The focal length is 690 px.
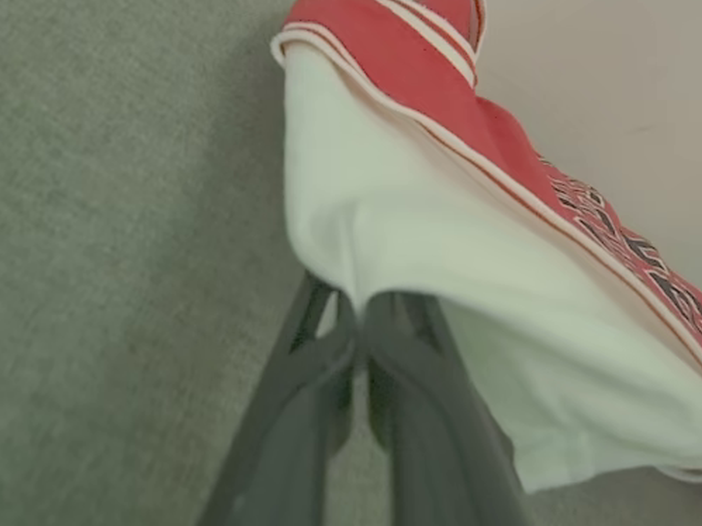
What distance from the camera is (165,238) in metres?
0.158

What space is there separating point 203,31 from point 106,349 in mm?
127

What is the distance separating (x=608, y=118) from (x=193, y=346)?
40.4 cm

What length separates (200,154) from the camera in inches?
7.19

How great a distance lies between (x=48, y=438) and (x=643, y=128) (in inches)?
17.86

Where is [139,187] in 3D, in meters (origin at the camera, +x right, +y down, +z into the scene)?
(-0.050, -0.018, 0.160)

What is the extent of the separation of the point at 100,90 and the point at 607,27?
0.361m

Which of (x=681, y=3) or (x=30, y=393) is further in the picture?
(x=681, y=3)

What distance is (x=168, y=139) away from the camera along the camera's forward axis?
0.177 m

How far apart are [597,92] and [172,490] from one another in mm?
418

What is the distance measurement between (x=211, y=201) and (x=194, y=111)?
33 millimetres

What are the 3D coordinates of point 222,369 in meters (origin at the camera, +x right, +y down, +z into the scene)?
(-0.028, 0.023, 0.149)

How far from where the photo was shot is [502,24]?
434mm

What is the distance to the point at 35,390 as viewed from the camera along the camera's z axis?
0.119 m

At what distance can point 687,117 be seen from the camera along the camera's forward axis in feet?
1.511

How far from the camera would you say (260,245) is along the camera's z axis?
0.180m

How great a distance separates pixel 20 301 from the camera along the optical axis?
125mm

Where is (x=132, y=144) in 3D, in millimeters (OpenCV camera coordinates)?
(-54, -30, 167)

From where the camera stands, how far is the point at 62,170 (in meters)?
0.147
